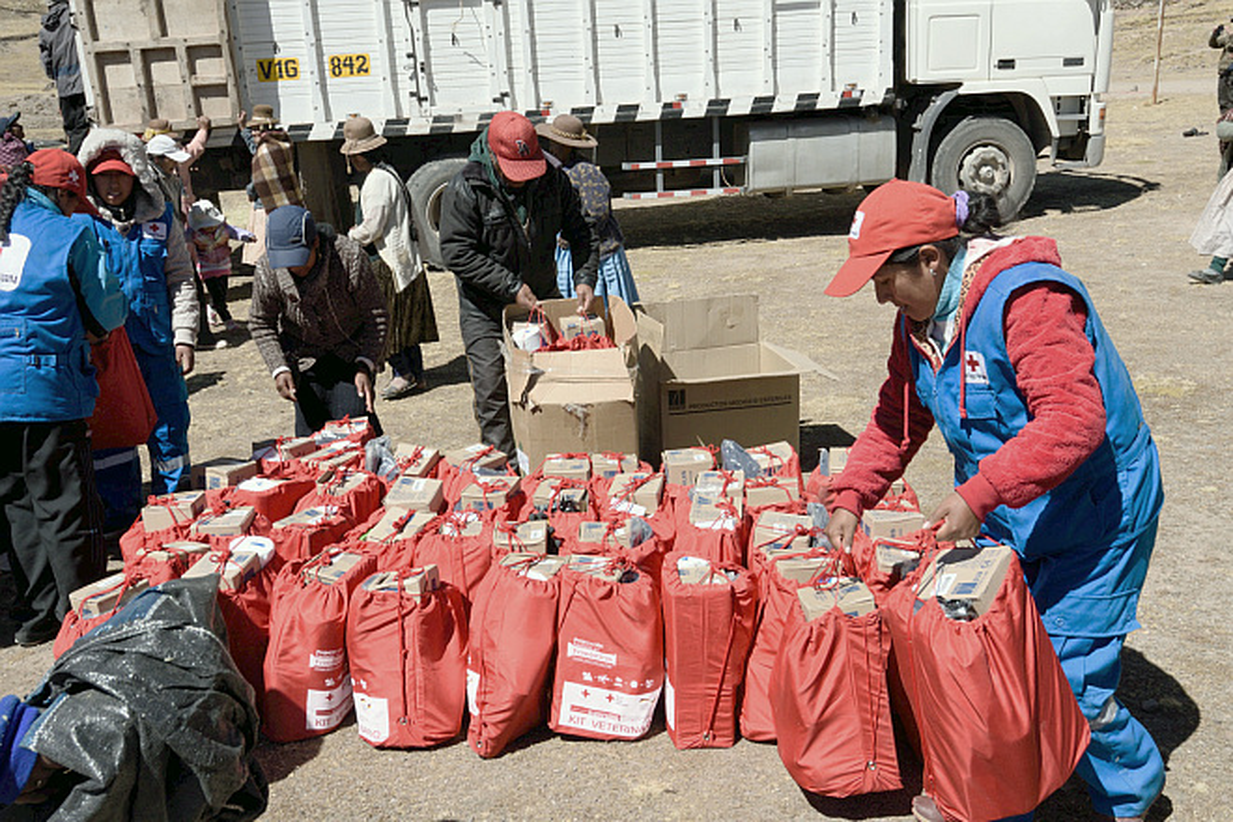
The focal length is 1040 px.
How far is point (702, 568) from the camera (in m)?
3.164
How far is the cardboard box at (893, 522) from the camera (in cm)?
326.2
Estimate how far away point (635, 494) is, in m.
3.928
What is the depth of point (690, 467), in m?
4.168
